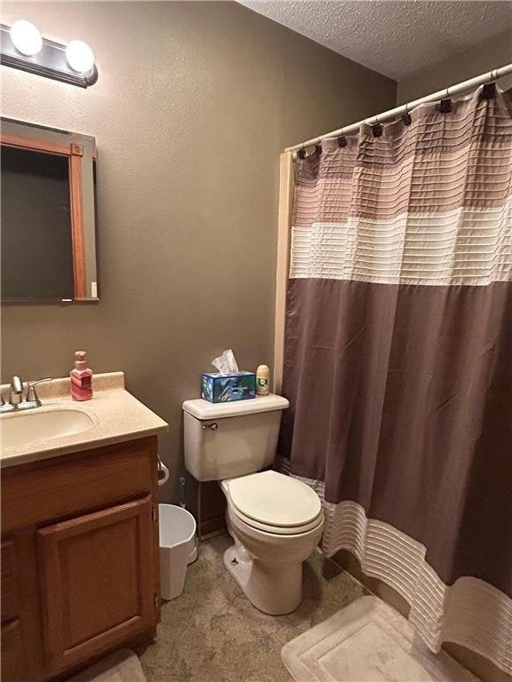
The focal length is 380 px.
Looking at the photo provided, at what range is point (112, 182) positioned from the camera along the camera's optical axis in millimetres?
1449

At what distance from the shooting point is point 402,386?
4.67 feet

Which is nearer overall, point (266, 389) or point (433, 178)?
point (433, 178)

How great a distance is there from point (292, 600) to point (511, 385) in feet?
3.75

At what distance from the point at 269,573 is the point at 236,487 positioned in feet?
1.10

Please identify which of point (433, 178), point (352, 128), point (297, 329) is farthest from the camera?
point (297, 329)

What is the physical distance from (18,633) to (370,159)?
189cm

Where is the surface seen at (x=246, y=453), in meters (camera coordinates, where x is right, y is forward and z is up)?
(-0.04, 1.75, -0.52)

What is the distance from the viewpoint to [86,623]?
45.1 inches

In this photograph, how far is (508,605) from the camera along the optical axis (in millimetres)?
1133

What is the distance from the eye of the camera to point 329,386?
1.70 metres

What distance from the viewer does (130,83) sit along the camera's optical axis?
144cm

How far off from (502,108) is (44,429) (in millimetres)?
1753

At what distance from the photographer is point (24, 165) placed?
128 cm

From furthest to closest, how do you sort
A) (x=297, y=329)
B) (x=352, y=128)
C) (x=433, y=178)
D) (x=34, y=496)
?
(x=297, y=329) → (x=352, y=128) → (x=433, y=178) → (x=34, y=496)

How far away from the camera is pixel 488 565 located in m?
1.18

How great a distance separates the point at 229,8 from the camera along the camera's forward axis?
1615 mm

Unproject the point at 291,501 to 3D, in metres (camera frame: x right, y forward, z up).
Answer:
(0.14, 1.47, -0.62)

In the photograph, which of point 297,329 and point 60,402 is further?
point 297,329

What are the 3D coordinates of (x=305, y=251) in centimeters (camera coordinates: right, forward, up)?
(23, 179, 42)

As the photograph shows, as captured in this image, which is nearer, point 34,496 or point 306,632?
point 34,496

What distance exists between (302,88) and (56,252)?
141 cm

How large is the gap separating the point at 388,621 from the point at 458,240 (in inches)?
56.5
